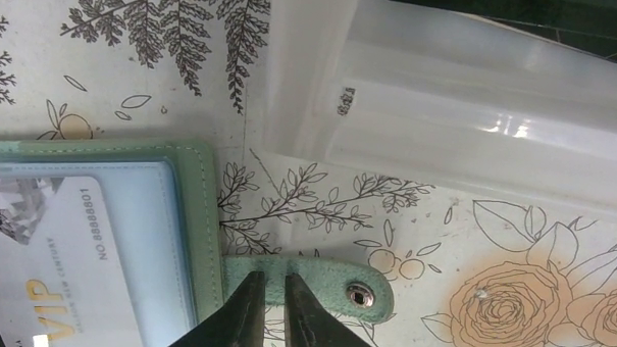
From this vantage point, how far off is the white card near 32,229, in mm? Tell me briefly. Close to 140 millimeters.
Could you work out how far sideways the hand must move to line up with the white card near 32,229, in mm? Tell me briefly. Around 77 millimeters left.
